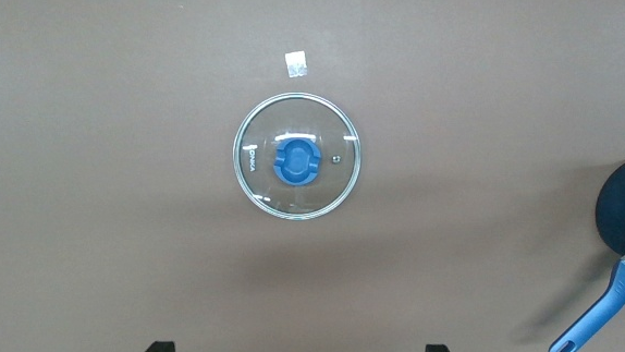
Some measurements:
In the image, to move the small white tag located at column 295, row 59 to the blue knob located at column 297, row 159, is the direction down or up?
down
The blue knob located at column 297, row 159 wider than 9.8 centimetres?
no
